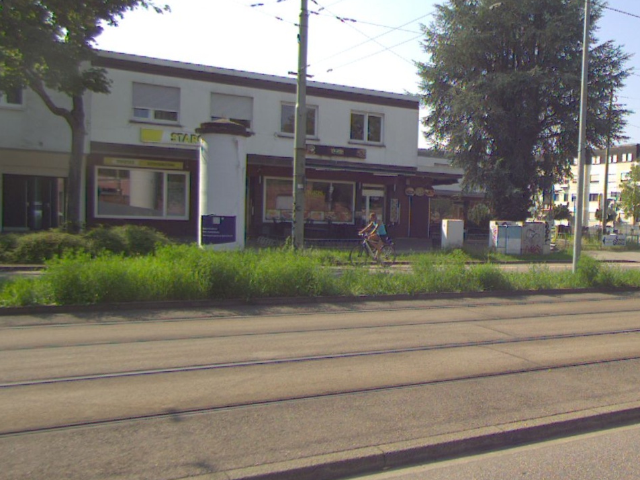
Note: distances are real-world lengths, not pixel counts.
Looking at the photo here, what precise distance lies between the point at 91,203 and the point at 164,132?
413 cm

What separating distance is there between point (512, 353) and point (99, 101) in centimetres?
2301

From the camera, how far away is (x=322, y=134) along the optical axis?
98.4ft

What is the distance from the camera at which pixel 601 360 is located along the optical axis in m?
6.74

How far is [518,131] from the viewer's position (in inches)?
1635

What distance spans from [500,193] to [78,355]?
3876 cm

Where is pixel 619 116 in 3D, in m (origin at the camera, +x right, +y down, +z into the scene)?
(21.48, -8.65, 44.67)

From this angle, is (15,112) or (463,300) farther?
(15,112)

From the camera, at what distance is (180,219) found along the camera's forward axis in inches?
1183

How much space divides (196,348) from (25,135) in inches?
830

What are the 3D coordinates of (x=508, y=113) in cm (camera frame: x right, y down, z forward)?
(1196, -784, 4098)

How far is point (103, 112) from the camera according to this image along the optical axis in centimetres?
2687

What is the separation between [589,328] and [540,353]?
2.00 meters

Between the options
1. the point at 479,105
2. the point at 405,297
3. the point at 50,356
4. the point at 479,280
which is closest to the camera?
the point at 50,356

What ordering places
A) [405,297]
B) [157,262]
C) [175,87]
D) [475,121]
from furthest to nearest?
1. [475,121]
2. [175,87]
3. [405,297]
4. [157,262]

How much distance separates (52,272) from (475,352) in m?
6.24

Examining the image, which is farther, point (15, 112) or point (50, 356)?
point (15, 112)

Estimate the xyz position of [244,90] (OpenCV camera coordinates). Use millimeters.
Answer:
(-2986, -5969, 28748)

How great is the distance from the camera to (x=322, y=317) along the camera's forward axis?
9.50 metres

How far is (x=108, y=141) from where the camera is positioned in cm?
2695

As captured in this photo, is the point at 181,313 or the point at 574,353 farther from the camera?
the point at 181,313

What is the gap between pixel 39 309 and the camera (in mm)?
9736

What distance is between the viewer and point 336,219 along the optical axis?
32.8m
